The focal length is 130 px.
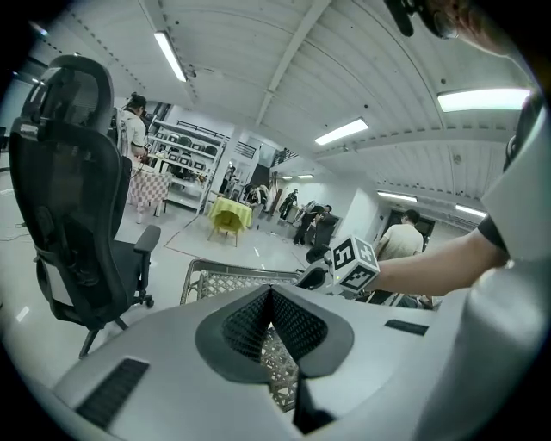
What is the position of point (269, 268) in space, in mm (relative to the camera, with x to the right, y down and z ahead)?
(-58, 774, 2038)

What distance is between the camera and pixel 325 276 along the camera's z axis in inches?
10.17

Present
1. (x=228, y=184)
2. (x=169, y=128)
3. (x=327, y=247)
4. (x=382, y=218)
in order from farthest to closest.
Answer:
(x=228, y=184), (x=382, y=218), (x=169, y=128), (x=327, y=247)

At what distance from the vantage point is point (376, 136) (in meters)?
1.79

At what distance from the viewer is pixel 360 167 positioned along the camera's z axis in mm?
3221

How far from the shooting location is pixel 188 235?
1.89 metres

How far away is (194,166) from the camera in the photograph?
9.050ft

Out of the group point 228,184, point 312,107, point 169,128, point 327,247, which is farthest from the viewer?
point 228,184

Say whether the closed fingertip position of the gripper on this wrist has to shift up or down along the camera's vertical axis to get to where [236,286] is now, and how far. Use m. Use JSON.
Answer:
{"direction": "down", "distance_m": 0.227}

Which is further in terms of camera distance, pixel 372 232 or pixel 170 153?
pixel 372 232

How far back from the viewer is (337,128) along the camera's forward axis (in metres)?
1.72

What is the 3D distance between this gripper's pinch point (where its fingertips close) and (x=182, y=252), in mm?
1807

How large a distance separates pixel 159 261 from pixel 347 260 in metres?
1.68

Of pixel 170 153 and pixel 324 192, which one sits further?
pixel 324 192

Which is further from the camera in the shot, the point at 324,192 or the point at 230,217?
the point at 324,192

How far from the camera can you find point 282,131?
3.21 m

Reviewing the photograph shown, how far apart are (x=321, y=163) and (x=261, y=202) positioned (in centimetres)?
248.2

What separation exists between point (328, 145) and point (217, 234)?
3.43 meters

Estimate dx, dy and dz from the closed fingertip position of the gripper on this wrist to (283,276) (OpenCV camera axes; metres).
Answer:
(0.051, 0.269, 0.610)

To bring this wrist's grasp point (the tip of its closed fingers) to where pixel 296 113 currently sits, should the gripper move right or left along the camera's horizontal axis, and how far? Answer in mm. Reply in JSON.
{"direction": "right", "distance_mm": 473}

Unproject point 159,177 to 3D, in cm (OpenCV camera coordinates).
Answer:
(-177.2, -68.2, 159.1)

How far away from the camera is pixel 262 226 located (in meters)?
4.09

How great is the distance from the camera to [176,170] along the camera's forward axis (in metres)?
3.49

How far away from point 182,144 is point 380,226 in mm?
6908

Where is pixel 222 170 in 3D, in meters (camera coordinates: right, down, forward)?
(-1.375, -1.368, 3.258)

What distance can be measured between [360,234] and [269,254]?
3.45 meters

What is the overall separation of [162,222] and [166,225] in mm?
106
